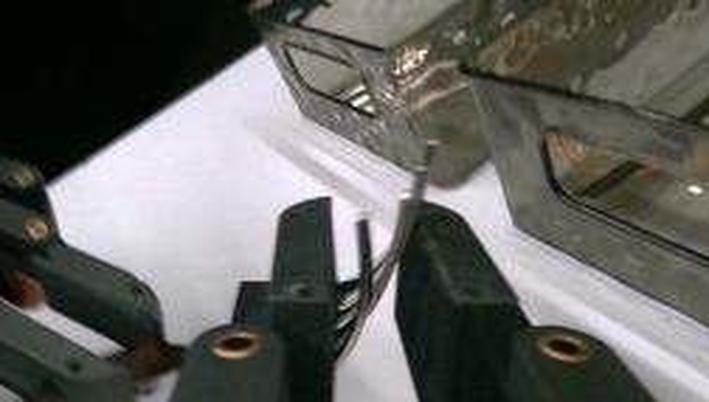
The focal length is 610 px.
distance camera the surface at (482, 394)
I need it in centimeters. I'd say 7.6 cm.
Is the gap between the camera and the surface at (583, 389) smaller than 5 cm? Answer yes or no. no
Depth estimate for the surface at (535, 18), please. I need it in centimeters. The depth is 26.3 cm.
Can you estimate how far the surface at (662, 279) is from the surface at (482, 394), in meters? That's roughly 0.140 m.
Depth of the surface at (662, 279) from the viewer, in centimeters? About 19.3 cm from the camera.
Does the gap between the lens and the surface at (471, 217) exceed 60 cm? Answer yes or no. no
